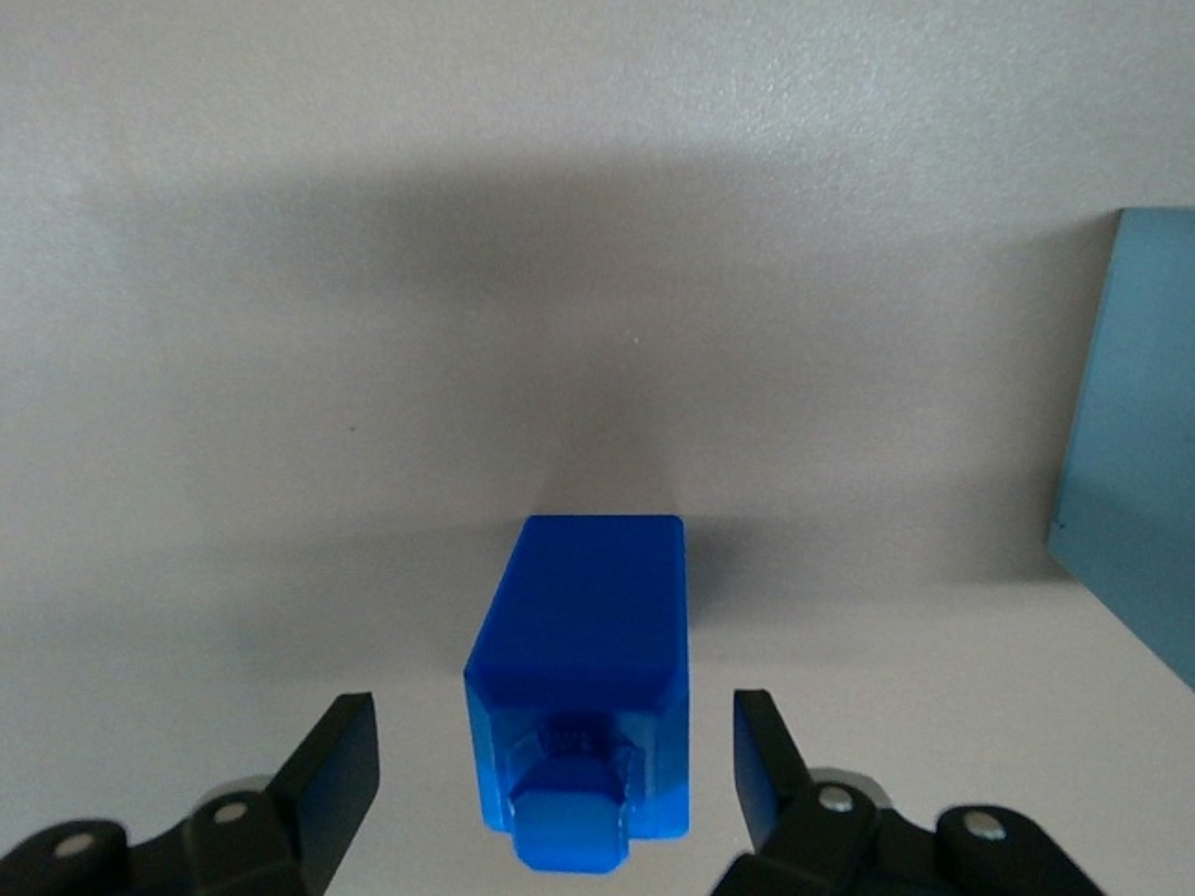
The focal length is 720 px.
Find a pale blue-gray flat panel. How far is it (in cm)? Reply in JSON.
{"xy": [1138, 484], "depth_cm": 15.9}
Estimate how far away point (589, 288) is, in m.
0.18
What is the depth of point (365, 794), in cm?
13.6
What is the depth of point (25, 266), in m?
0.19
